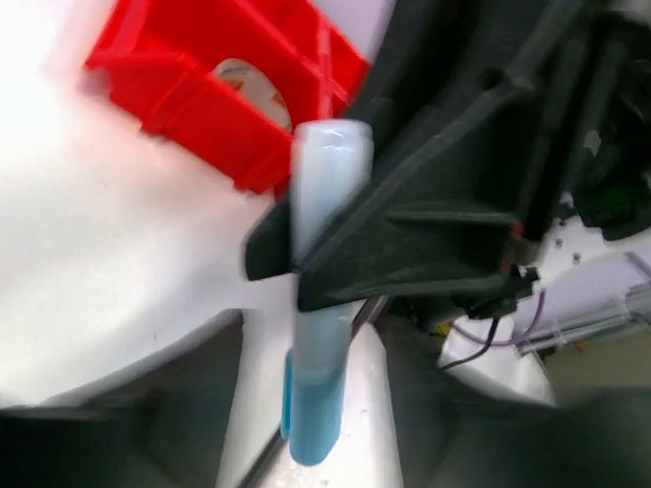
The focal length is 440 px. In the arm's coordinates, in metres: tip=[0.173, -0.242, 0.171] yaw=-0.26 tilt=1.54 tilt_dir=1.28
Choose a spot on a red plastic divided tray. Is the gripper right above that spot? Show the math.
Red plastic divided tray: pixel (162, 42)
Where the gripper would land: (310, 323)
Error right in the picture ≈ -0.056 m
Error up in the picture ≈ 0.312 m
Picture right, in the arm's axes = (cos(yaw), sin(yaw)) = (cos(-0.26), sin(-0.26)) = (0.966, -0.257)
Picture up, in the arm's axes = (-sin(yaw), cos(yaw)) = (0.257, 0.966)
Move = error right * picture right + error up * picture up = -0.056 * (0.966, -0.257) + 0.312 * (0.257, 0.966) = (0.026, 0.316) m
Target = tip + move = (0.173, -0.242) + (0.026, 0.316) = (0.199, 0.074) m
Distance to move = sqrt(0.026^2 + 0.316^2) = 0.317 m
Lined up (within 0.02 m)? 0.317 >= 0.02, so no
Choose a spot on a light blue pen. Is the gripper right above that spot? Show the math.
Light blue pen: pixel (332, 156)
Where the gripper would land: (310, 323)
Error right in the picture ≈ -0.038 m (measured parallel to the ground, though from here the point appears right of the landing spot)
Error up in the picture ≈ 0.015 m
Picture right, in the arm's axes = (cos(yaw), sin(yaw)) = (cos(-0.26), sin(-0.26)) = (0.966, -0.257)
Picture up, in the arm's axes = (-sin(yaw), cos(yaw)) = (0.257, 0.966)
Move = error right * picture right + error up * picture up = -0.038 * (0.966, -0.257) + 0.015 * (0.257, 0.966) = (-0.033, 0.024) m
Target = tip + move = (0.173, -0.242) + (-0.033, 0.024) = (0.140, -0.218) m
Distance to move = sqrt((-0.033)^2 + 0.024^2) = 0.041 m
Lined up (within 0.02 m)? 0.041 >= 0.02, so no
